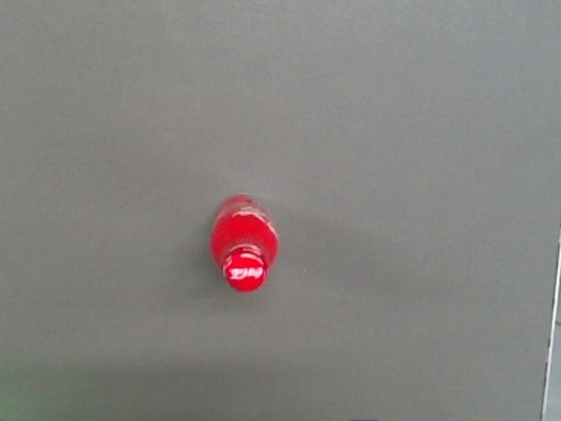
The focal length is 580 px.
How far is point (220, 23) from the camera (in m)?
0.517
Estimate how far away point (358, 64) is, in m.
0.520
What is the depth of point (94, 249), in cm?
55.9
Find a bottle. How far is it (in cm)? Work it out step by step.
Location: (243, 243)
Edges: (210, 243), (276, 243)
Size in the image = 276 - 210 = 66 px
True size: about 4.9 cm
Depth = focal length * true size / size in the image = 580 * 4.9 / 66 = 43.1 cm
